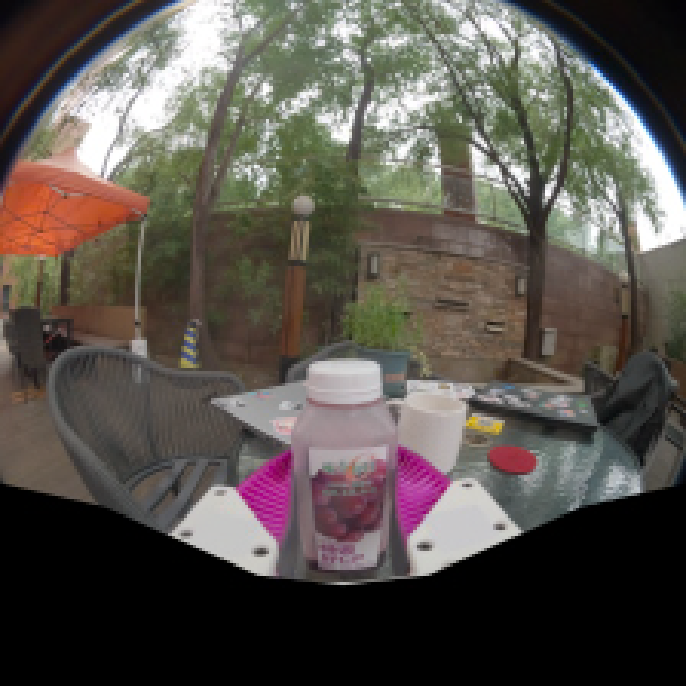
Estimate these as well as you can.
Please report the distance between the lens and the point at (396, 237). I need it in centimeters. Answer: The point at (396, 237) sits about 327.1 centimeters away.
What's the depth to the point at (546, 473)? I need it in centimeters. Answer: That's 26.8 centimeters.
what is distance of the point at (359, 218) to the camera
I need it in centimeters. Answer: Estimated at 305.2 centimeters.
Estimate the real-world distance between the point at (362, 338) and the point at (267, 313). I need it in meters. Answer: They're about 2.625 meters apart.
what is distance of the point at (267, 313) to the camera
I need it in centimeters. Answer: Maybe 311.4 centimeters.
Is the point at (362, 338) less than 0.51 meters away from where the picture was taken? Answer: No
